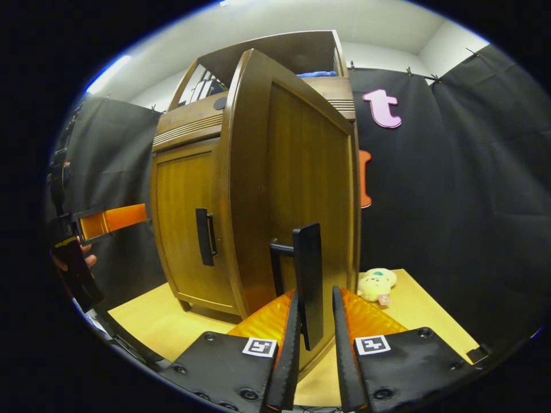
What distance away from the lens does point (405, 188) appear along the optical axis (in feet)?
2.514

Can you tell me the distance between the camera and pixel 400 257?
782 mm

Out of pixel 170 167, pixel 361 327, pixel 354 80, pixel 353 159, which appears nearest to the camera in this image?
pixel 361 327

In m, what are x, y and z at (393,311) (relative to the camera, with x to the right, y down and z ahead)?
(0.369, 0.404, 0.421)

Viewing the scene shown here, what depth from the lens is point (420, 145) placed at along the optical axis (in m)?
0.718

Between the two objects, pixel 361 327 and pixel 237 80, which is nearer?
pixel 361 327

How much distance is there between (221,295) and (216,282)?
0.046m

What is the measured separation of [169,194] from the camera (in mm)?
465

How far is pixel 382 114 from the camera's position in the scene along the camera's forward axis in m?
0.784

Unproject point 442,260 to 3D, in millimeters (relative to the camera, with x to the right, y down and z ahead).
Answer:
(916, 352, 667)

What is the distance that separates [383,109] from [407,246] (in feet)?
2.966

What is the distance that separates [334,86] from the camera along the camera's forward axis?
13.53 inches

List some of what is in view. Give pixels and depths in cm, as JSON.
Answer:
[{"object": "small plush toy", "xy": [376, 284], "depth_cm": 54.2}]

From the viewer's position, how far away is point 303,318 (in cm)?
10.9

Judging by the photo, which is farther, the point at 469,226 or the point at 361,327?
the point at 469,226

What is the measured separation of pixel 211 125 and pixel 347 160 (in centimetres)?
32.5

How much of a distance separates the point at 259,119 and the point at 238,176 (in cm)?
6.4

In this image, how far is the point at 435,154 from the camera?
68.3cm
